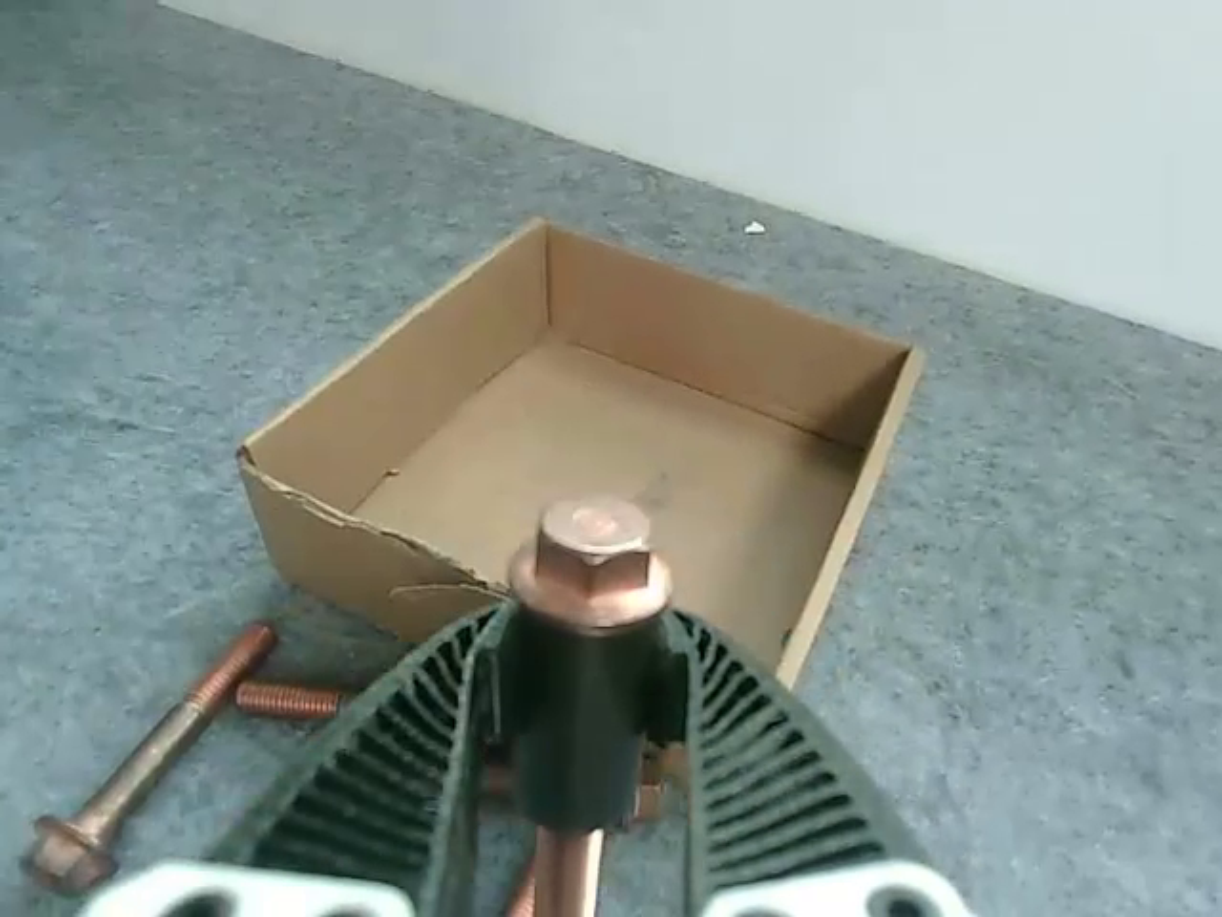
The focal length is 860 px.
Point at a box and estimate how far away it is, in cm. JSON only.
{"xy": [575, 367], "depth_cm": 34.6}
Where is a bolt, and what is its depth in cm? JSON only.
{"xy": [69, 858], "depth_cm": 18.7}
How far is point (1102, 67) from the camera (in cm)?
36.4
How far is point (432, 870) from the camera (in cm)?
7.7
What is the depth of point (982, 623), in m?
0.275
